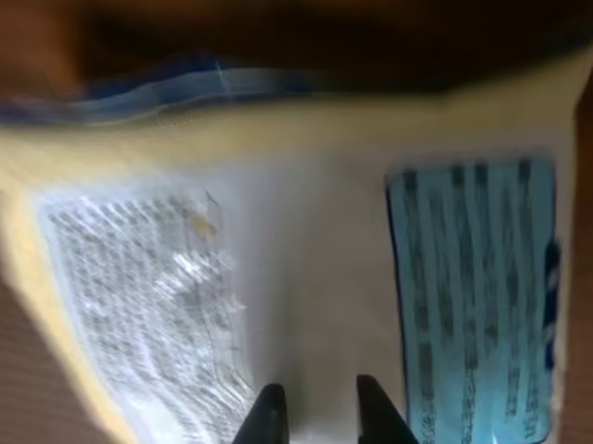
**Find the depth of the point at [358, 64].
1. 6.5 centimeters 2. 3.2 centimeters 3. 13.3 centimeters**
3. 13.3 centimeters

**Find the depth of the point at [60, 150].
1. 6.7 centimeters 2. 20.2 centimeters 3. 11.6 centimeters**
3. 11.6 centimeters

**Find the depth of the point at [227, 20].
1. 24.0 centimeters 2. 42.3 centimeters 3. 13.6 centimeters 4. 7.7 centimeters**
3. 13.6 centimeters

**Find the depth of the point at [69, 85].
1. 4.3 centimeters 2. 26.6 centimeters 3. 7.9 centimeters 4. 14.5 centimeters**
4. 14.5 centimeters

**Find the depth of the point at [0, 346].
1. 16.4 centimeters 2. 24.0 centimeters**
1. 16.4 centimeters

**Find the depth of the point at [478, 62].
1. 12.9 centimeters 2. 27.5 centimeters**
1. 12.9 centimeters

